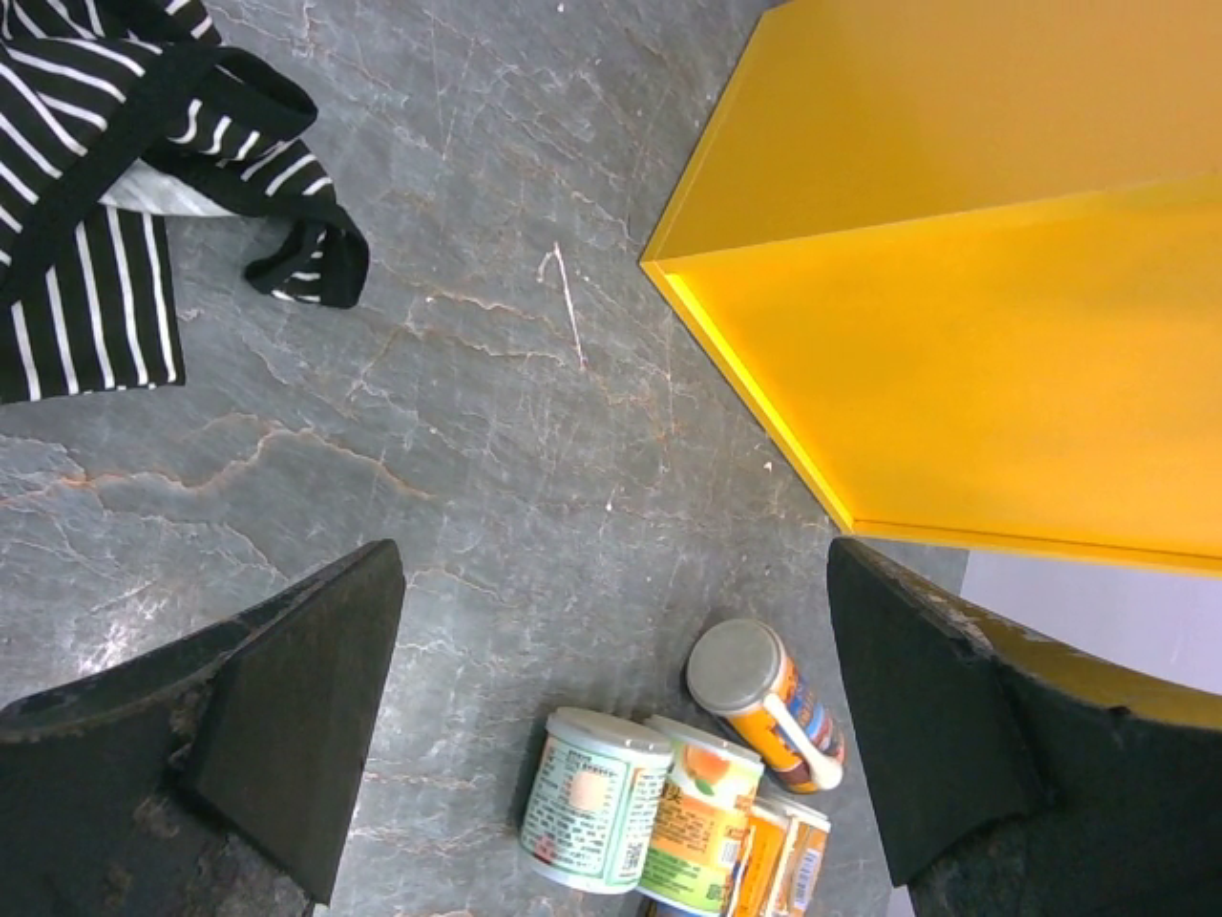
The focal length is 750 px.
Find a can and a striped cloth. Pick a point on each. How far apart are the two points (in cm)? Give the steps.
Can: pixel (592, 810), depth ≈ 35.2 cm
Striped cloth: pixel (138, 123), depth ≈ 20.8 cm
Gap in the image plane ≈ 28.9 cm
Depth gap = 35.2 - 20.8 = 14.4 cm
Distance = sqrt(gap in the image plane^2 + depth gap^2) = sqrt(28.9^2 + 14.4^2) = 32.3 cm
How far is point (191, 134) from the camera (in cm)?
22.9
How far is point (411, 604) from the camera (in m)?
0.336
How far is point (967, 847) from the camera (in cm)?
8.9
